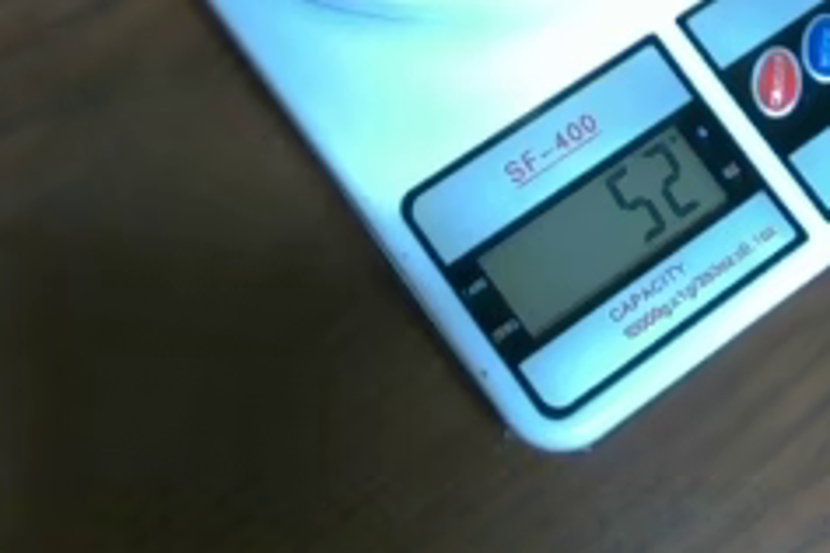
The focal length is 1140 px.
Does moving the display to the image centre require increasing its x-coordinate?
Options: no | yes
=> no
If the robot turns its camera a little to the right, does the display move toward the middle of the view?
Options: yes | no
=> yes
